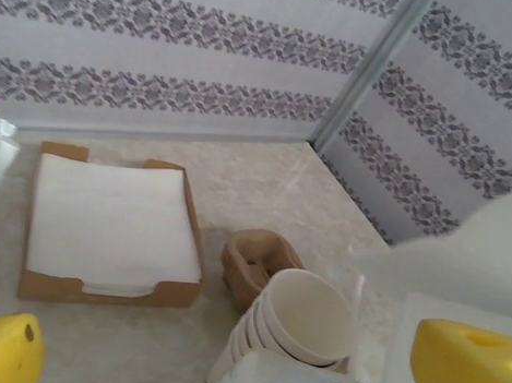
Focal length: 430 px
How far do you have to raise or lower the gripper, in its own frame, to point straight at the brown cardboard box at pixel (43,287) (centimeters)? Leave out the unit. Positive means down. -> 23.0
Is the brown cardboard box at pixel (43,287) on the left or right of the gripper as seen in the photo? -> left
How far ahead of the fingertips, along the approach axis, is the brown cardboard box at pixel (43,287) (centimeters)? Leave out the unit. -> 29.0
